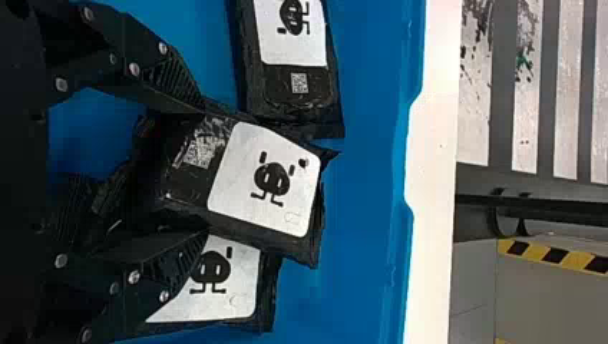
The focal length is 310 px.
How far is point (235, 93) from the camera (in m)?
0.23
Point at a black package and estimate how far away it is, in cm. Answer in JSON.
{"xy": [251, 197], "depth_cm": 18.0}
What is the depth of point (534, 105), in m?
2.30
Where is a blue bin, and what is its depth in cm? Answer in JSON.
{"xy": [340, 301], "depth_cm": 24.3}
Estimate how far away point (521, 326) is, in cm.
187.2
